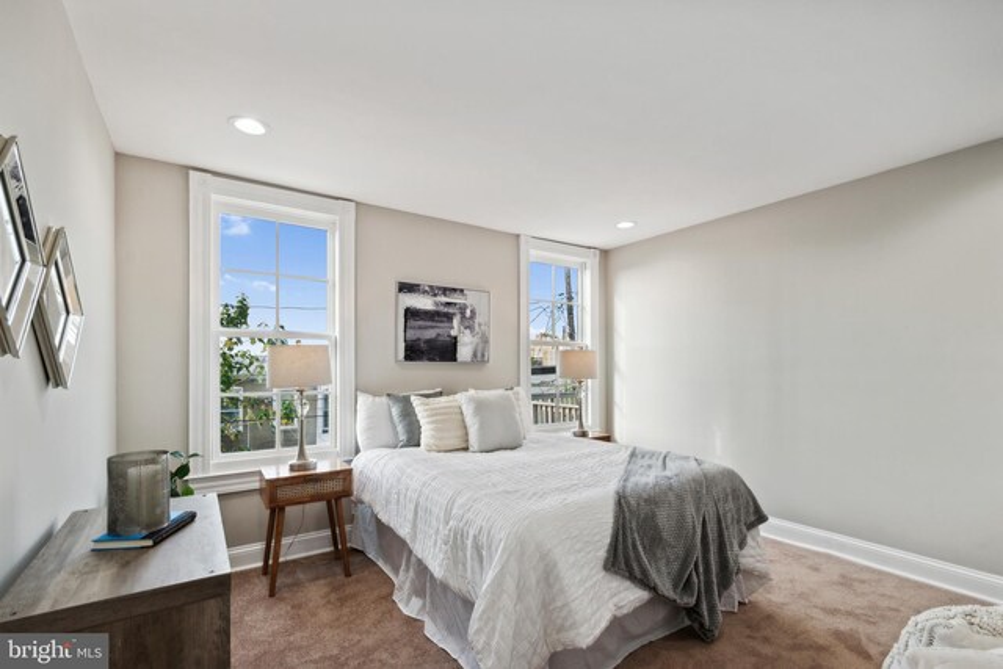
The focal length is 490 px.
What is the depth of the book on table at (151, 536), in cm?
131.7
